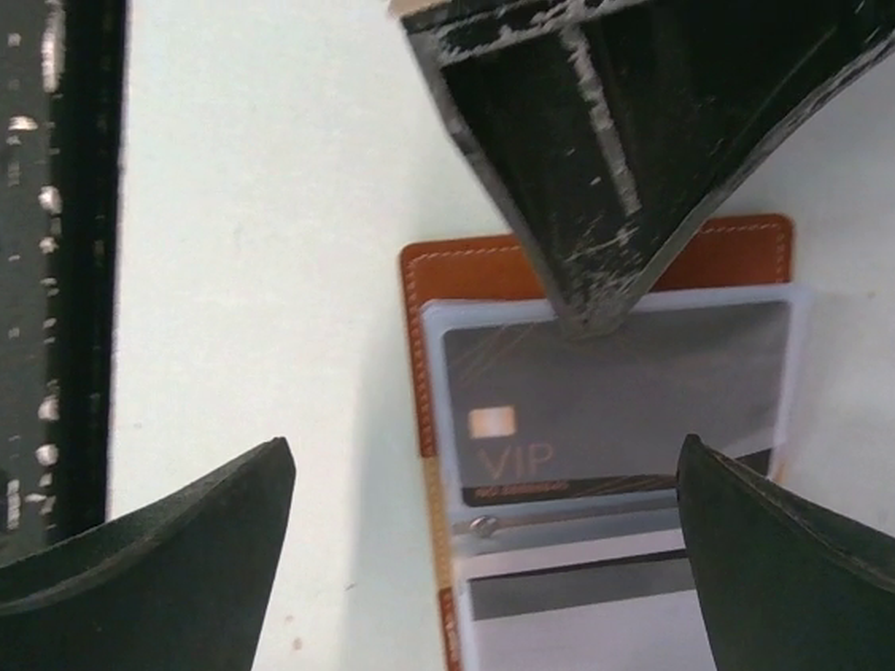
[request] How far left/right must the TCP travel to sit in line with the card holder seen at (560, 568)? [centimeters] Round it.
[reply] Right: 2 cm.
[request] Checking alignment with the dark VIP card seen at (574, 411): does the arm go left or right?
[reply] Right.
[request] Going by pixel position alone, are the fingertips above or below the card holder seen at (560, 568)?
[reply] Above.
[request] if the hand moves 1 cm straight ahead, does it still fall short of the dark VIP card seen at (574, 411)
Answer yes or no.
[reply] Yes.
